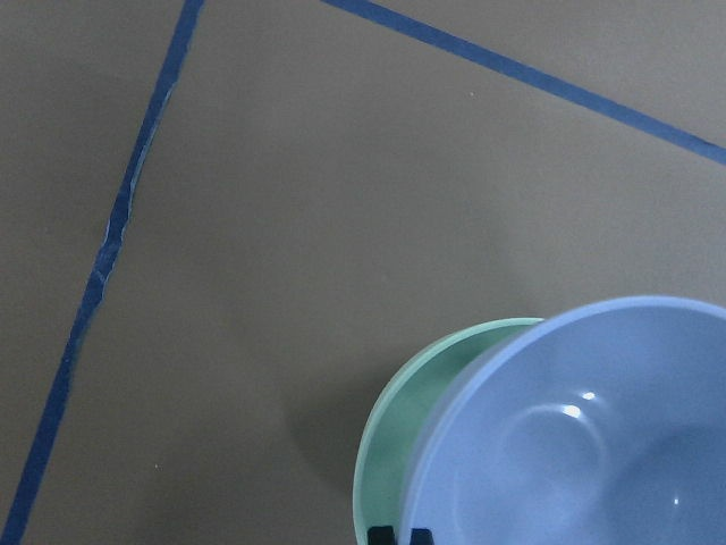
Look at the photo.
<question>The surface at (296, 470) closer than 50 cm to the lens? Reply YES or NO.</question>
<answer>YES</answer>
<question>Give an estimate of the distance between the surface at (575, 422) and the surface at (245, 168).</question>
<answer>The surface at (575, 422) and the surface at (245, 168) are 19.4 cm apart.</answer>
<question>depth of the surface at (245, 168)</question>
<answer>From where the picture was taken, the surface at (245, 168) is about 27.1 cm away.</answer>
<question>Which of the surface at (415, 193) and the surface at (575, 422) is the camera farther from?</question>
<answer>In this photo, of the surface at (415, 193) and the surface at (575, 422), the more distant one is the surface at (415, 193).</answer>
